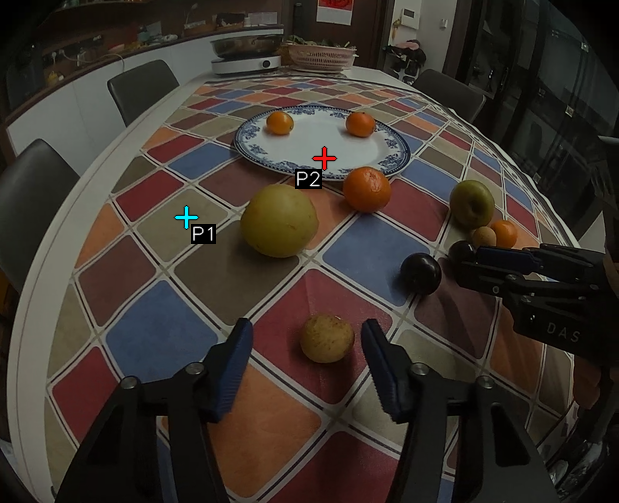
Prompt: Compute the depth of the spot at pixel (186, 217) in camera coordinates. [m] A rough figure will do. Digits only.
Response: 0.19

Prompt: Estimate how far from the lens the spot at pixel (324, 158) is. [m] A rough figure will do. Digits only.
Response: 0.24

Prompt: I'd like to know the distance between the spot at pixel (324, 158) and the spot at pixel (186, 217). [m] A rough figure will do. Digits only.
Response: 0.15

